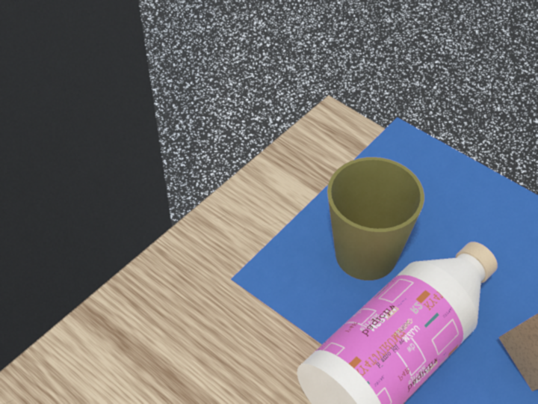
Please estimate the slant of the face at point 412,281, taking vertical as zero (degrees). 66
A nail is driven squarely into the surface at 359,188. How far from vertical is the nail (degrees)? 82
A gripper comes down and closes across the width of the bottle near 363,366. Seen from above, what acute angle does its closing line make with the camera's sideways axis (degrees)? 45
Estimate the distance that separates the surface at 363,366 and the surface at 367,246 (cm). 11
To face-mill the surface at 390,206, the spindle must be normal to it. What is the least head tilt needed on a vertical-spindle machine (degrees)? 82
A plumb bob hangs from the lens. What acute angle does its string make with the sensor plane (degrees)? 51
